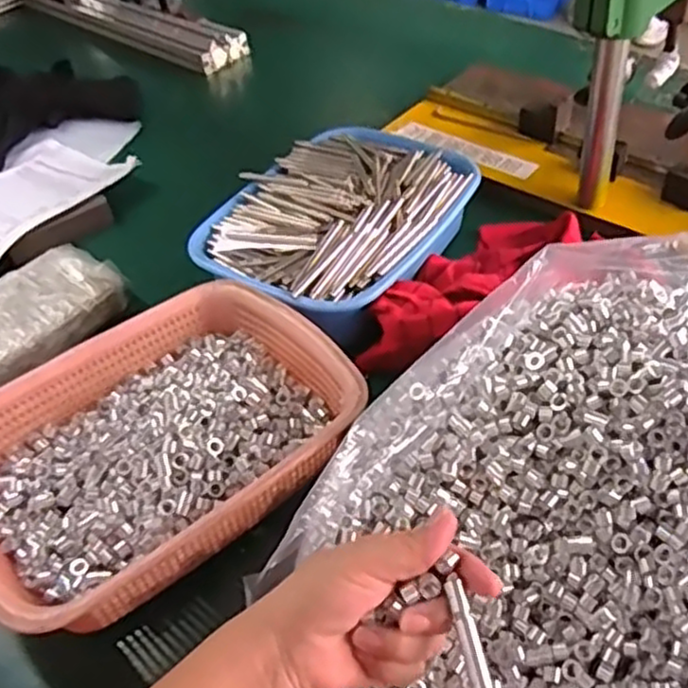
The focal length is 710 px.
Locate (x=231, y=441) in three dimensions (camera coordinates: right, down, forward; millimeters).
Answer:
(-84, 77, 553)

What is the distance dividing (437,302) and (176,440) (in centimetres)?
23.2

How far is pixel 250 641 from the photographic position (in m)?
0.373

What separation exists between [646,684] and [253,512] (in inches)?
11.24

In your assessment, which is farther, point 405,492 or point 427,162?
point 427,162

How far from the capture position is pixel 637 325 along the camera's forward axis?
478mm

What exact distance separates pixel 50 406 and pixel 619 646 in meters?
0.460

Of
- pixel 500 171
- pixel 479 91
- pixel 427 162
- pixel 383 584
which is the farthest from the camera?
pixel 479 91

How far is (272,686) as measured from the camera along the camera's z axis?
36.2 centimetres

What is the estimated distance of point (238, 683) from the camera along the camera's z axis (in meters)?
0.365

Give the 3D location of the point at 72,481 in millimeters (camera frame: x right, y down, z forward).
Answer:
(-203, 107, 558)

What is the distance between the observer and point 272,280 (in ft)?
2.157

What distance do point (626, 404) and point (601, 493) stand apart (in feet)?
0.195

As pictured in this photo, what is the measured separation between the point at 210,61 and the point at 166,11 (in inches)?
5.29

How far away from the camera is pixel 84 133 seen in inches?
38.73

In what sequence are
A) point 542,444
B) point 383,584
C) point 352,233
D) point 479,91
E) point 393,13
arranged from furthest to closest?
point 393,13 > point 479,91 > point 352,233 > point 542,444 > point 383,584

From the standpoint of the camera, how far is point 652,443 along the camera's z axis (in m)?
0.423

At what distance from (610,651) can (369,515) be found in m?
0.171

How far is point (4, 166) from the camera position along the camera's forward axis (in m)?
0.934

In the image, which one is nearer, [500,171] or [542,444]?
[542,444]

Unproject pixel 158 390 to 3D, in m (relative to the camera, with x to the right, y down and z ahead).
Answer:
(-0.146, 0.040, 0.587)

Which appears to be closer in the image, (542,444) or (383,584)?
(383,584)

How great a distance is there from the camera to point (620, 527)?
41.9cm
